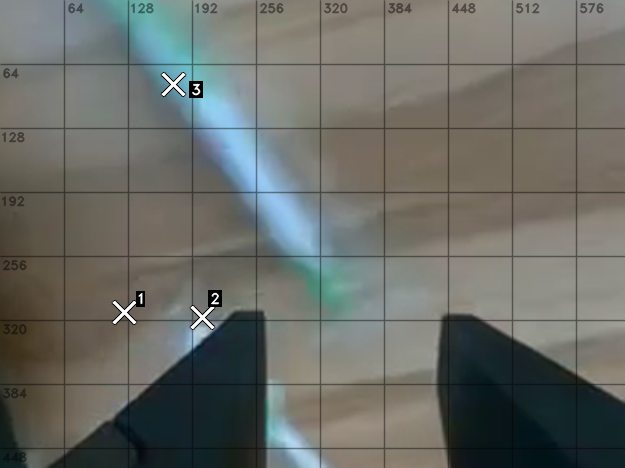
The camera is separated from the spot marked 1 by 221 mm.
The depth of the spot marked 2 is 221 mm.
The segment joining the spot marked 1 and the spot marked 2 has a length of 21 mm.
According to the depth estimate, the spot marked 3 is 204 mm from the camera.
